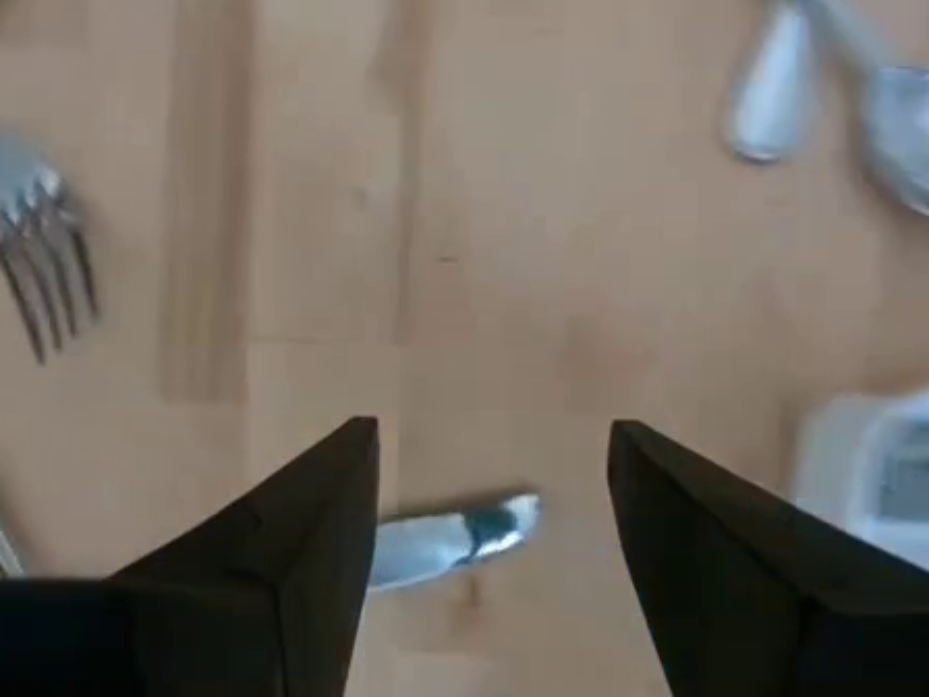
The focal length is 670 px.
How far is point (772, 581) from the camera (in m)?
0.065
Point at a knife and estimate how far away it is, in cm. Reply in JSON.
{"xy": [453, 538], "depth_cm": 20.1}
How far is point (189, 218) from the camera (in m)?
0.194
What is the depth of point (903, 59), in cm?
18.9
